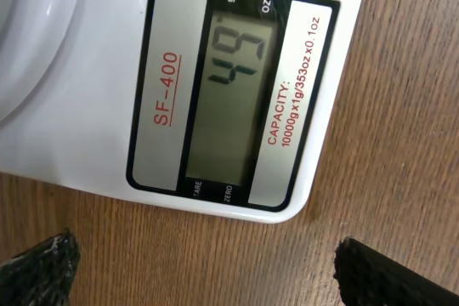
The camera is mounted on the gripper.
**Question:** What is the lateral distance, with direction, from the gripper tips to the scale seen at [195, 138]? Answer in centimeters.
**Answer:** left by 0.4 cm

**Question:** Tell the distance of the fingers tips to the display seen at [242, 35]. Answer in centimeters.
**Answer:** 7.1 cm

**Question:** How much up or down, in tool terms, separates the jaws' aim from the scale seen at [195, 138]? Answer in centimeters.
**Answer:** up by 3.7 cm

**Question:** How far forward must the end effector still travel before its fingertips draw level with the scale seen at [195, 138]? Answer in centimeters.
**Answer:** 1.2 cm

